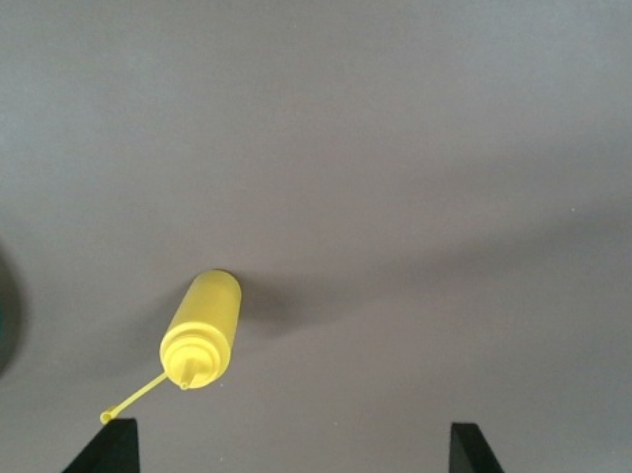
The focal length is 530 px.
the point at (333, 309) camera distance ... 50.7 centimetres
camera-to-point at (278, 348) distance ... 51.4 centimetres
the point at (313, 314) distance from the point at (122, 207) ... 19.9 centimetres
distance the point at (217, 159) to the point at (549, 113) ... 30.3 centimetres
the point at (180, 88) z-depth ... 45.8 centimetres
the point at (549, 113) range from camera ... 47.7 centimetres
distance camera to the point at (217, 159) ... 47.2 centimetres
